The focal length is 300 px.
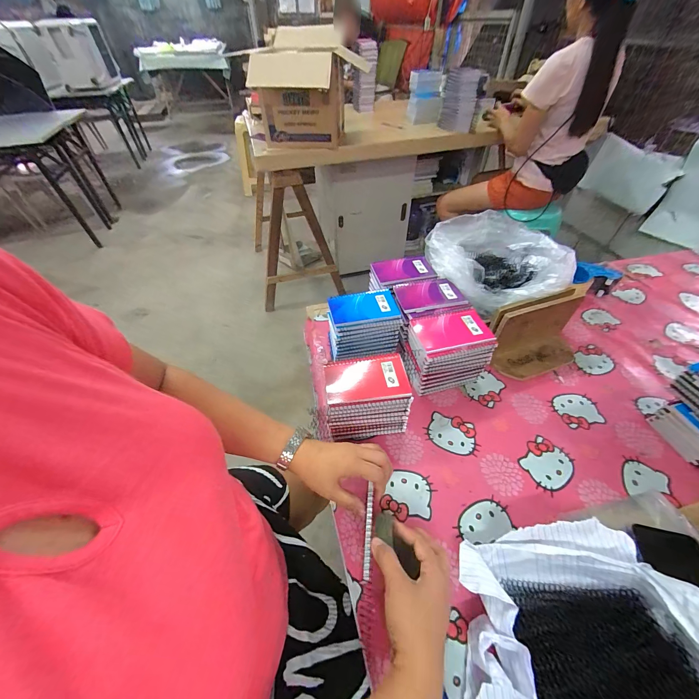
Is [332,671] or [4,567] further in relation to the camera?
[332,671]

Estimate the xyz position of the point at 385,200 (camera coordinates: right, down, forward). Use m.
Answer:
(0.204, -0.835, 1.682)

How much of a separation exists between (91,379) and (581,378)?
768 millimetres

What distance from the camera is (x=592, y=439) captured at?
0.52 metres

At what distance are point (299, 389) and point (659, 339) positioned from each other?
1.19 metres

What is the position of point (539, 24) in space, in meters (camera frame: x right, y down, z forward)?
(1.099, -1.879, 1.739)

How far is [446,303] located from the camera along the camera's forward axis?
60.3 centimetres

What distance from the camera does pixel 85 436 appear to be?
19.1 centimetres

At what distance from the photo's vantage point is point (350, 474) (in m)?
0.39

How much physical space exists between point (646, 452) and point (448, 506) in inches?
13.90

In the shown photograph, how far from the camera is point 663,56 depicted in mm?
1326

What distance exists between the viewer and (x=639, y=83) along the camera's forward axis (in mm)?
1445

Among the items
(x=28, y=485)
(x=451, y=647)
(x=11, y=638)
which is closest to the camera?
(x=11, y=638)

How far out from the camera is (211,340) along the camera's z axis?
5.599ft

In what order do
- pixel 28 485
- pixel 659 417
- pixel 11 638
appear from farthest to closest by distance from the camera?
1. pixel 659 417
2. pixel 28 485
3. pixel 11 638

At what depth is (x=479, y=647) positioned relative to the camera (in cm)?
32.5

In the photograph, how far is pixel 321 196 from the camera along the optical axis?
175.9 cm

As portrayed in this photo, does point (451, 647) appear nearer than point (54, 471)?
No

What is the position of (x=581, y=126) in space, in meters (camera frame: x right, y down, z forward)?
(0.890, -0.856, 1.155)

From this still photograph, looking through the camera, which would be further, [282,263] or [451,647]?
[282,263]

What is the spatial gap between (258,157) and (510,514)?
59.43 inches

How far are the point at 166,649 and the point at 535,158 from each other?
5.619 feet

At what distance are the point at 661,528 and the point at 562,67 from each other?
1404 millimetres
